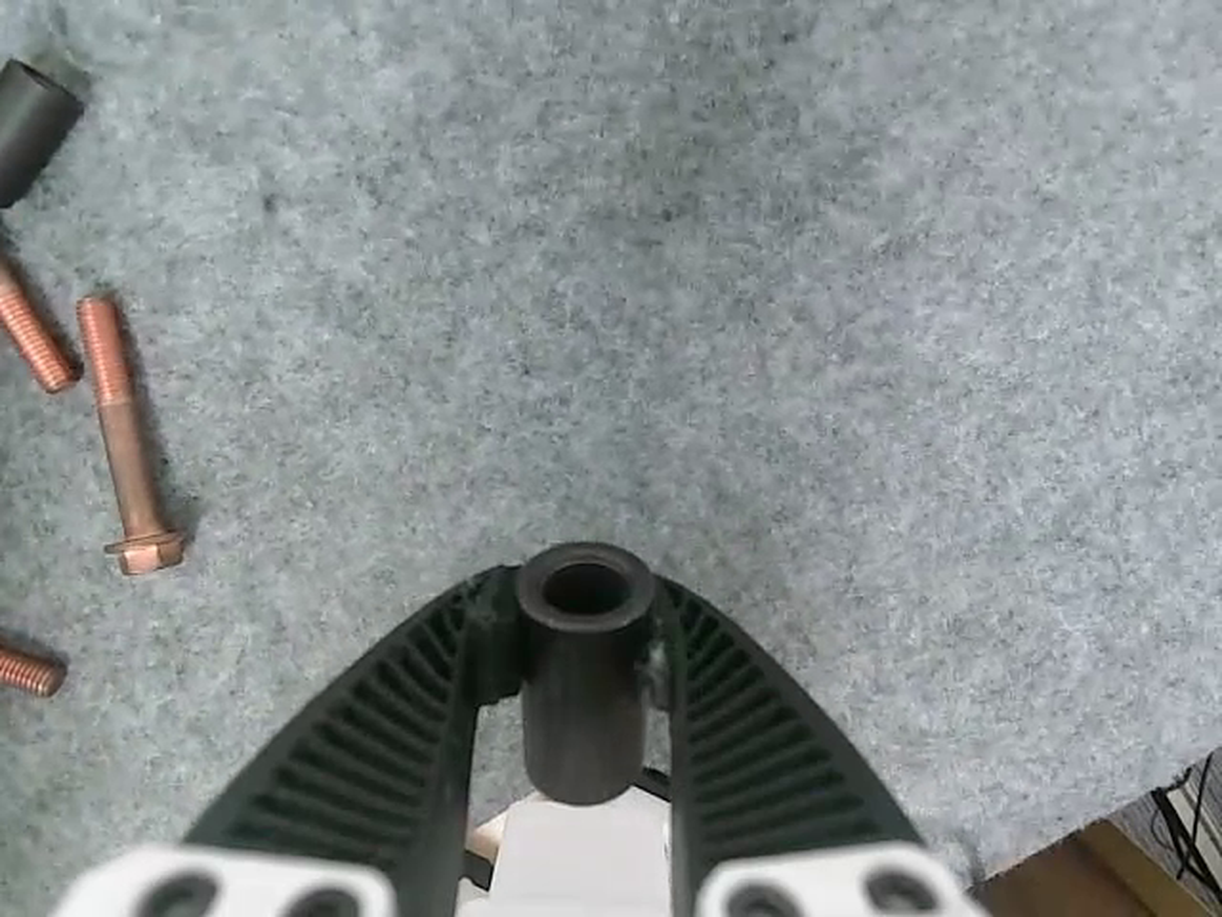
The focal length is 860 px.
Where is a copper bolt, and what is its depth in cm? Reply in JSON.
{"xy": [146, 549], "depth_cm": 23.1}
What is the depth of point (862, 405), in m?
0.24
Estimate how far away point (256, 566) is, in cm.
24.8
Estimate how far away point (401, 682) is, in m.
0.10
